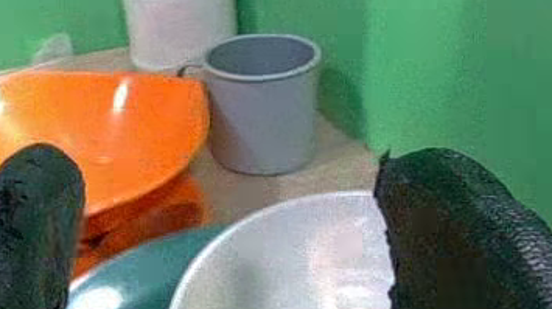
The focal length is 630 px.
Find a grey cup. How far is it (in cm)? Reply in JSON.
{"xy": [262, 78], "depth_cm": 41.3}
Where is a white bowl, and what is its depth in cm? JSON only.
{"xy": [303, 264], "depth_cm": 29.7}
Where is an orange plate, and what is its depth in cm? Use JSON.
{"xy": [131, 129], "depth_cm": 45.1}
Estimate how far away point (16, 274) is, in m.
0.068
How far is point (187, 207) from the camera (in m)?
0.392
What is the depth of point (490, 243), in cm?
7.1
